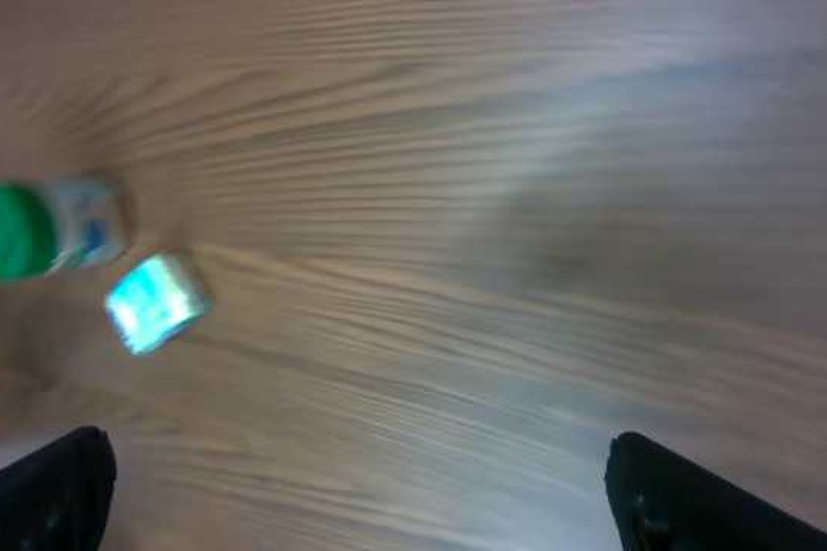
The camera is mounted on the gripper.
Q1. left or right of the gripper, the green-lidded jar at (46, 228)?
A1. left

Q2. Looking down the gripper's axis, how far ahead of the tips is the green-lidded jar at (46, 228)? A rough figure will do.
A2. roughly 24 centimetres

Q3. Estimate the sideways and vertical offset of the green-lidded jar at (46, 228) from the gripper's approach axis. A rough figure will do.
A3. left 22 centimetres, down 4 centimetres

